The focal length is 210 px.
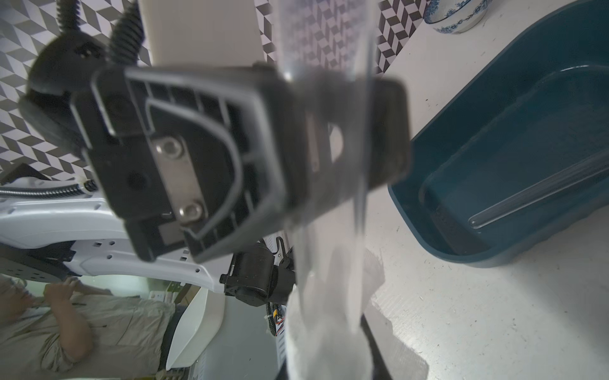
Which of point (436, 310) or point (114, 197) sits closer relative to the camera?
point (114, 197)

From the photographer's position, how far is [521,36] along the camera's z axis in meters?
0.220

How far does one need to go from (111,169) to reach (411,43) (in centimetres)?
61.5

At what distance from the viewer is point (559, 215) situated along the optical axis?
6.18 inches

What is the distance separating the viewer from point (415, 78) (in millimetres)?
431

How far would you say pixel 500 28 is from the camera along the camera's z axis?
0.331 meters

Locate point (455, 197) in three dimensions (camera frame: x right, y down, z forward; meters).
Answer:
(0.173, -0.001, 0.266)

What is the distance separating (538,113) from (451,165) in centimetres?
9.5

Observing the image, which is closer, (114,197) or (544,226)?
(114,197)

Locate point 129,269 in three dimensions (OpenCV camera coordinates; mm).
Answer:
(-266, 95, 301)

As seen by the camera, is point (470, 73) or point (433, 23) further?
point (433, 23)

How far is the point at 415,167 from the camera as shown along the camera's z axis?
28.5 centimetres

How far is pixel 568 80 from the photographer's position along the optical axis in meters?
0.227

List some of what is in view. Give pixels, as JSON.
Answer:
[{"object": "white wipe sheet", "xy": [324, 316]}]

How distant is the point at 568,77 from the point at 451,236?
198mm

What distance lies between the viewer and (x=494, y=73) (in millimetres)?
236

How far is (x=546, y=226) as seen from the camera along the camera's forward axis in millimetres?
163
